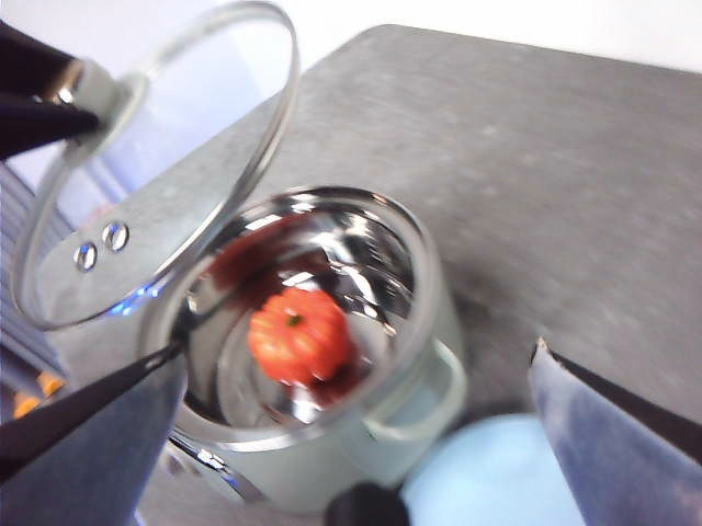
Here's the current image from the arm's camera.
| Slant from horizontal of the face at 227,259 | 82° |
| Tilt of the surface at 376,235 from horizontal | 74° |
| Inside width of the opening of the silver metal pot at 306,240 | 208 mm |
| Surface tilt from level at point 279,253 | 72° |
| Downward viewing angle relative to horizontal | 45° |
